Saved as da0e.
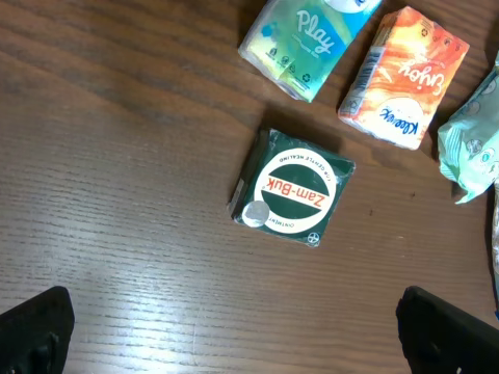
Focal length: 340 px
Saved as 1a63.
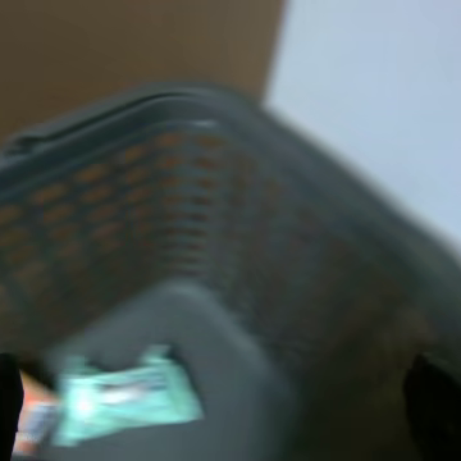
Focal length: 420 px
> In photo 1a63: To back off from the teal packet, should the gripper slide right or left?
right
